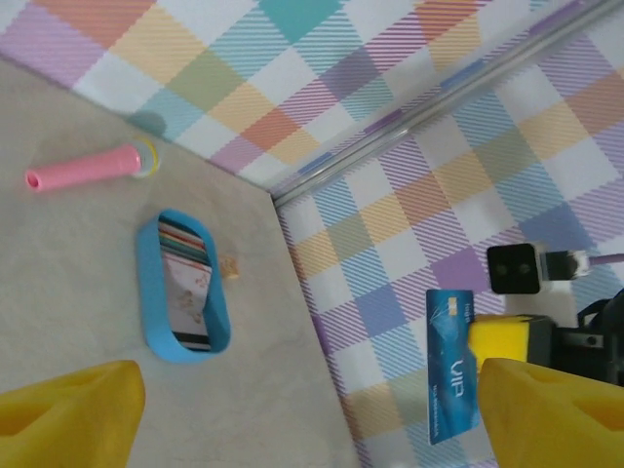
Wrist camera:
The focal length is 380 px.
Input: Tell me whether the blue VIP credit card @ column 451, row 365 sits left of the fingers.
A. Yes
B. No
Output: B.
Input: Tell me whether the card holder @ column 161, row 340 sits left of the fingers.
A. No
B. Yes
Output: B.
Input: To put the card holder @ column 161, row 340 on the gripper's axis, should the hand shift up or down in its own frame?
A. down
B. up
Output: A.
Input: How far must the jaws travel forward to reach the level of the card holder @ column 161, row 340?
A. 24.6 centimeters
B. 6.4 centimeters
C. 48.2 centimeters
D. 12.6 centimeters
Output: A.
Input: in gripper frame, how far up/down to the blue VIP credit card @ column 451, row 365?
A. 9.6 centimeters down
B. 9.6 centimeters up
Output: A.
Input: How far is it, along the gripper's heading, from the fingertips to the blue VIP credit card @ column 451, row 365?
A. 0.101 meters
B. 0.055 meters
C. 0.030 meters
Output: A.
